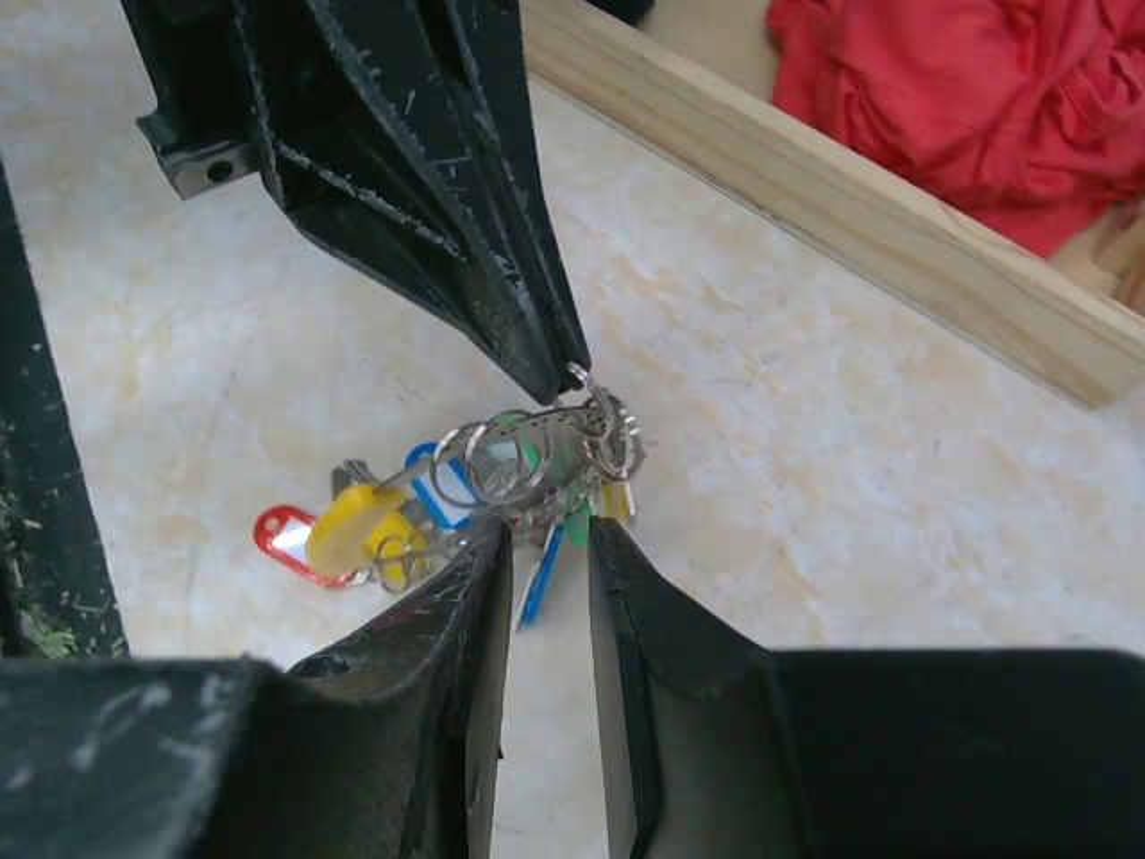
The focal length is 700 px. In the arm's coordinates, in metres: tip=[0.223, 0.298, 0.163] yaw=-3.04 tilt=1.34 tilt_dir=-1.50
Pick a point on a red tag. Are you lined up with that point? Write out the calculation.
Red tag: pixel (283, 527)
Going straight down, the gripper lands at: (519, 652)
Gap right in the picture ≈ -0.101 m
Gap up in the picture ≈ 0.049 m
Picture right, in the arm's axes = (cos(yaw), sin(yaw)) = (cos(-3.04), sin(-3.04)) = (-0.995, -0.101)
Picture up, in the arm's axes = (-sin(yaw), cos(yaw)) = (0.101, -0.995)
Move = gap right × picture right + gap up × picture up = -0.101 × (-0.995, -0.101) + 0.049 × (0.101, -0.995) = (0.105, -0.039) m
Goal = tip + move = (0.223, 0.298) + (0.105, -0.039) = (0.328, 0.259) m
Length of the move = √(0.105² + (-0.039)²) = 0.112 m
Lined up (within 0.02 m)? 0.112 ≥ 0.02, so no
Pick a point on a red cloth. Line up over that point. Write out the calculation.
Red cloth: pixel (1004, 106)
Going straight down, the gripper lands at: (519, 652)
Gap right in the picture ≈ 0.224 m
Gap up in the picture ≈ 0.247 m
Picture right, in the arm's axes = (cos(yaw), sin(yaw)) = (cos(-3.04), sin(-3.04)) = (-0.995, -0.101)
Picture up, in the arm's axes = (-sin(yaw), cos(yaw)) = (0.101, -0.995)
Move = gap right × picture right + gap up × picture up = 0.224 × (-0.995, -0.101) + 0.247 × (0.101, -0.995) = (-0.198, -0.268) m
Goal = tip + move = (0.223, 0.298) + (-0.198, -0.268) = (0.025, 0.030) m
Length of the move = √((-0.198)² + (-0.268)²) = 0.333 m
Already lined up (within 0.02 m)? 0.333 ≥ 0.02, so no
